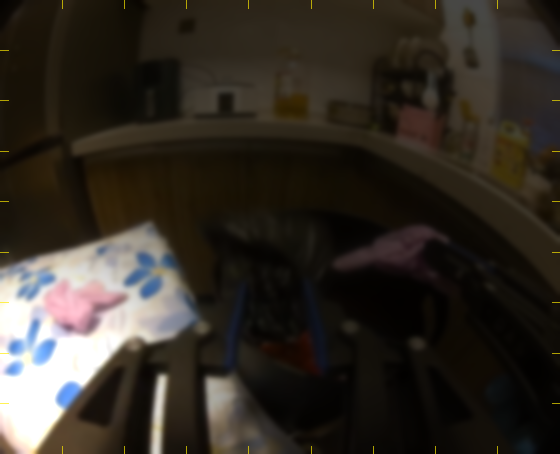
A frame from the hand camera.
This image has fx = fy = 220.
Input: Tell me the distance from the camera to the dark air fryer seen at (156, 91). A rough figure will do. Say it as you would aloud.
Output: Seventy-two centimetres.
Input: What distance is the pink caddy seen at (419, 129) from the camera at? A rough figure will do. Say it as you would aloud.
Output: Fifty-seven centimetres.
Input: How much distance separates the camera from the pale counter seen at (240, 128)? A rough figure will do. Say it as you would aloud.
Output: Fifty-nine centimetres.
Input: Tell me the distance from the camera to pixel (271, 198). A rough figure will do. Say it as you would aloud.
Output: Seventy-three centimetres.
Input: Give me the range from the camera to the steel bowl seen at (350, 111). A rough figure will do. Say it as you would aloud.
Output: Ninety centimetres.
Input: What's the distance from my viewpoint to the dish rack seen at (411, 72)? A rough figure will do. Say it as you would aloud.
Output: Seventy-three centimetres.
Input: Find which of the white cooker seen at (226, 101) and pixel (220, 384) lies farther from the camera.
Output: The white cooker seen at (226, 101).
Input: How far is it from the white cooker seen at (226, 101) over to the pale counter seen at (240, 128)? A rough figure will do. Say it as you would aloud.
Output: Twenty-seven centimetres.
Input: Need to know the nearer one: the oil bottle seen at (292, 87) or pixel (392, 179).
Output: Pixel (392, 179).
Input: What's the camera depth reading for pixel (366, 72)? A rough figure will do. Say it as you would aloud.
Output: One hundred centimetres.
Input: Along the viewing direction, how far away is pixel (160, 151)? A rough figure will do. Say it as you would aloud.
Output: Sixty centimetres.
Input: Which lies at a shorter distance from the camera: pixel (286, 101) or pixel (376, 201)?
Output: Pixel (376, 201).
